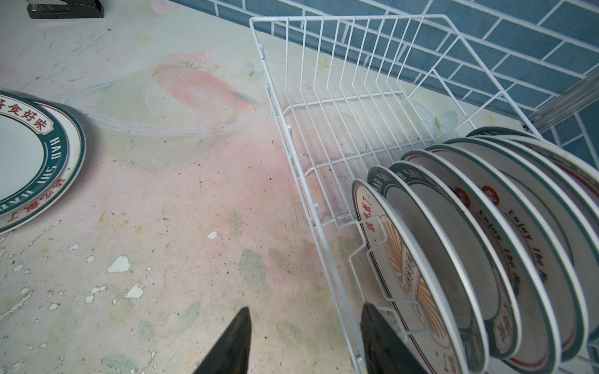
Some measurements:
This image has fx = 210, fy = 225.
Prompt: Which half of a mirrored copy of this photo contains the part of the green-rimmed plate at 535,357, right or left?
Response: left

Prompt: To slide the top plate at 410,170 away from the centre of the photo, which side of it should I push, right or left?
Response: left

